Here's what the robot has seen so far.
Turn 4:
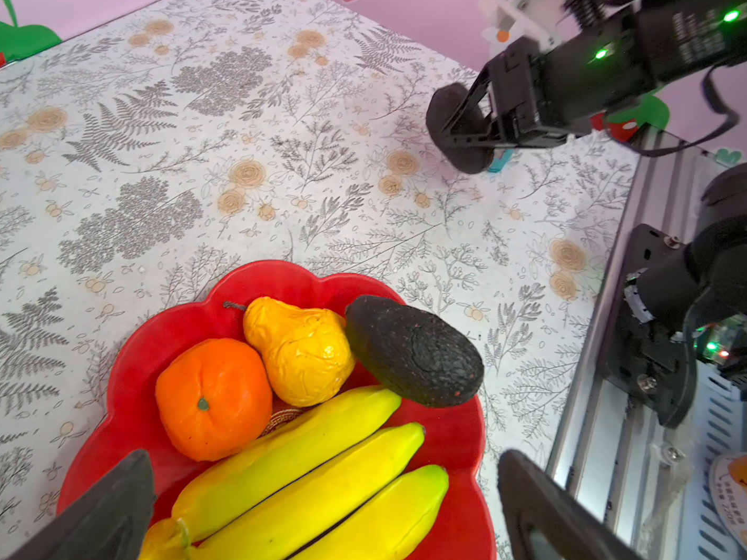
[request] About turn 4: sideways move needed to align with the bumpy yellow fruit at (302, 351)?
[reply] Best guess: 1.6 cm left.
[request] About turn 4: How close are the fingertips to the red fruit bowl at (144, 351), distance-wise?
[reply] My estimate: 19.2 cm.
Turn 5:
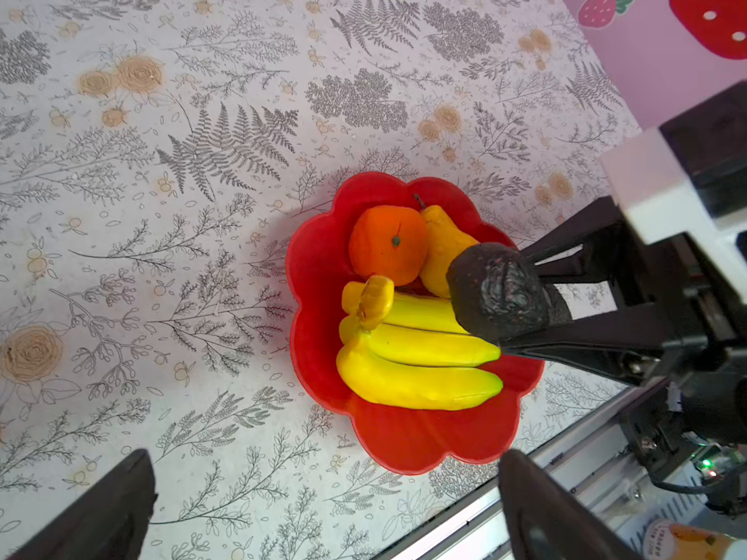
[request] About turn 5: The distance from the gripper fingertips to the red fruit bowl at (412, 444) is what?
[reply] Roughly 21.8 cm.
